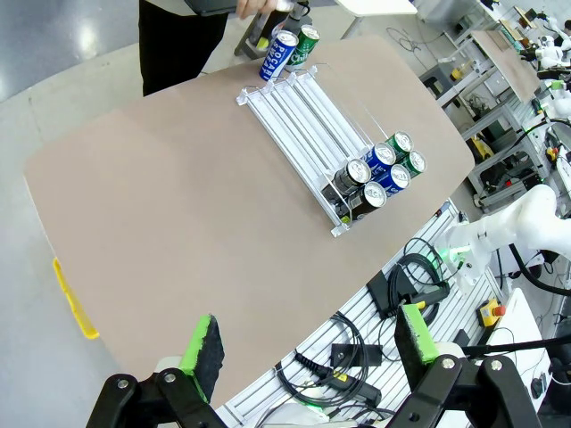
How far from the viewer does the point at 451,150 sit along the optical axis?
3.147 feet

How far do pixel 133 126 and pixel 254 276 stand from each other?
38.5 cm

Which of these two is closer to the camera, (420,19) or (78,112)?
(78,112)

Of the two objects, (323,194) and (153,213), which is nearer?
(153,213)

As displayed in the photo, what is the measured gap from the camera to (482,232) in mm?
877

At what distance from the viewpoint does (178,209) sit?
575 millimetres

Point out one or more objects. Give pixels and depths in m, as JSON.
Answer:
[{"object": "mounting rail", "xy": [375, 339], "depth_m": 0.810}]

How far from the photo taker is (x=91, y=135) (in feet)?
1.793

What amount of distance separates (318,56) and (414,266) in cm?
68.6

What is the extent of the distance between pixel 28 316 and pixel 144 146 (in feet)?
3.573

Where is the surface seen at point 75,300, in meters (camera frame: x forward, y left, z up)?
(1.075, 0.836, -0.327)

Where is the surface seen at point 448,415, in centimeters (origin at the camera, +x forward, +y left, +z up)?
(74.8, -48.8, -58.6)

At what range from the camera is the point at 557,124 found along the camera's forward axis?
183.5 cm

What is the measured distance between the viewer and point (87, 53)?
147.8 cm

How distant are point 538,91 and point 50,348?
397.8cm

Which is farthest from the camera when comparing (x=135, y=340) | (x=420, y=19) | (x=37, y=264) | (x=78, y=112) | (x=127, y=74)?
(x=420, y=19)

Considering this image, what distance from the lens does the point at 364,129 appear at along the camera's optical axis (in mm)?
817

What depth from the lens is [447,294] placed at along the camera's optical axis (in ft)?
2.913
